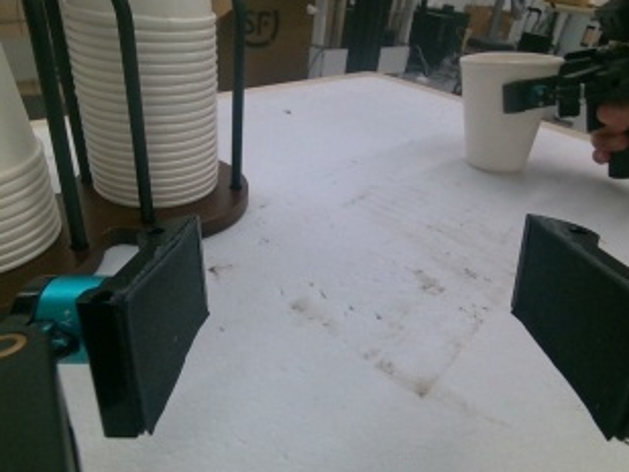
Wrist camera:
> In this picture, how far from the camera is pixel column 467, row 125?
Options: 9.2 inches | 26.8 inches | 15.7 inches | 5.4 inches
15.7 inches
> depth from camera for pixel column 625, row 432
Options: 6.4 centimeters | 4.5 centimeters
6.4 centimeters
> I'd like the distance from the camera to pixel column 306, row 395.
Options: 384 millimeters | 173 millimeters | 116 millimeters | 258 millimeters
173 millimeters
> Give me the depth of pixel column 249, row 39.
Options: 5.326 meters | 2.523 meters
2.523 meters
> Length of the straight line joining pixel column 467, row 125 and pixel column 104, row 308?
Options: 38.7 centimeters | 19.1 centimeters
38.7 centimeters
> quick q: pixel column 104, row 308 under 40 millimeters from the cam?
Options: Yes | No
No
